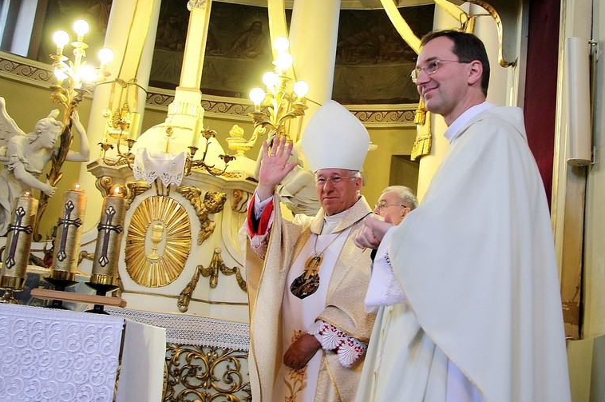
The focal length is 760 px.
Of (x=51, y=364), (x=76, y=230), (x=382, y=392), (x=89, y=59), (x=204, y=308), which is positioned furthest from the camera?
(x=89, y=59)

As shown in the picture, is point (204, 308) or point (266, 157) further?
point (204, 308)

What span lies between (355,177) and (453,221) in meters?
1.48

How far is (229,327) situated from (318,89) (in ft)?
12.6

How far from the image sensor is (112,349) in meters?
2.47

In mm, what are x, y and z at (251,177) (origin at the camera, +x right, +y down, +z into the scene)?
(-381, -172, 5664)

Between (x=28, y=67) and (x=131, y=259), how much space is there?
22.4 feet

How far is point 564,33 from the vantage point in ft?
8.92

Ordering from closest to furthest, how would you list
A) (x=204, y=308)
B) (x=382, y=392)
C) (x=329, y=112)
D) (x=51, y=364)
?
(x=382, y=392) < (x=51, y=364) < (x=329, y=112) < (x=204, y=308)

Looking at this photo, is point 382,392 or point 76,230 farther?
point 76,230

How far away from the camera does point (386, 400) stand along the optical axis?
6.63ft

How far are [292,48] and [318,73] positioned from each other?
0.43 m

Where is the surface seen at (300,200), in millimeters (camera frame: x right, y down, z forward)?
(-14, -6, 5469)

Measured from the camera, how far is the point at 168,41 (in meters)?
12.2

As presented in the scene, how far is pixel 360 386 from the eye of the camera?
239 centimetres

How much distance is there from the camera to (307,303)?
3326 mm

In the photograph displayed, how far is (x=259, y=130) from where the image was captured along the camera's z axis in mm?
5914

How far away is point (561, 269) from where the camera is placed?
2.53 m

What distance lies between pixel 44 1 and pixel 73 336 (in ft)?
33.9

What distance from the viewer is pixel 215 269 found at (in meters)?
5.39

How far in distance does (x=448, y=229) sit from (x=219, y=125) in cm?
1005

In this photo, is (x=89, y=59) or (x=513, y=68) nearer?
(x=513, y=68)

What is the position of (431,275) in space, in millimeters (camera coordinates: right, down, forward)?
(341, 196, 2019)
